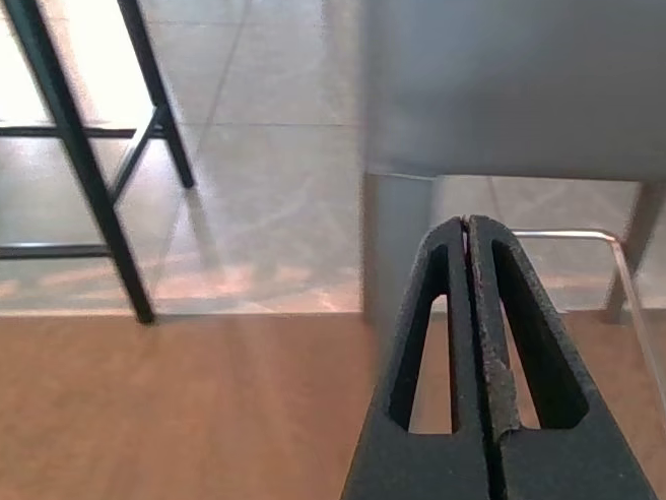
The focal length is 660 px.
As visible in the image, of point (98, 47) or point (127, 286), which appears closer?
point (127, 286)

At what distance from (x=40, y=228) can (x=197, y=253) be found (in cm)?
29.4

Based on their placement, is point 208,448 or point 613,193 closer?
point 208,448

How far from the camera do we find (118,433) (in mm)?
893

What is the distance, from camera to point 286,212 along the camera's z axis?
1.258 meters

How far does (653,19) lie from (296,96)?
4.415ft

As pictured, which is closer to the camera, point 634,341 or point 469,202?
point 634,341

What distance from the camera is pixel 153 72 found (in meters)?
1.145

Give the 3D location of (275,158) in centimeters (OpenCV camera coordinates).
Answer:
(-11.4, -19.3, 140.5)

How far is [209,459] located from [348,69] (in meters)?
1.169

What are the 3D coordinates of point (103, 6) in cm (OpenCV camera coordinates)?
(-68.5, -73.6, 207.6)

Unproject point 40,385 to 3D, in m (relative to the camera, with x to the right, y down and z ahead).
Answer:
(-0.403, 0.190, 0.961)

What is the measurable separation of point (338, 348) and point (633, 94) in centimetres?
70.4

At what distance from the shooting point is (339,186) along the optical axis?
132.0cm

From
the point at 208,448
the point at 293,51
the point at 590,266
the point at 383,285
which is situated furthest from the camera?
the point at 293,51

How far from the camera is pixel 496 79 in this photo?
0.347 m

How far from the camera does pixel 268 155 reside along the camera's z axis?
1.413 meters

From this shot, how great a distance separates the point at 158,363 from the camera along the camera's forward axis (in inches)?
38.66

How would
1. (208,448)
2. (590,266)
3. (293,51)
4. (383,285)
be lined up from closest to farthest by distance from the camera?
1. (383,285)
2. (208,448)
3. (590,266)
4. (293,51)

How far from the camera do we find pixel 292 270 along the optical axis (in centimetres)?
112.9

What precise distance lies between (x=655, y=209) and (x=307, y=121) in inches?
34.00

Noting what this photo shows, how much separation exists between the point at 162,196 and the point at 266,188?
196mm

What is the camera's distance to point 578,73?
1.118 ft
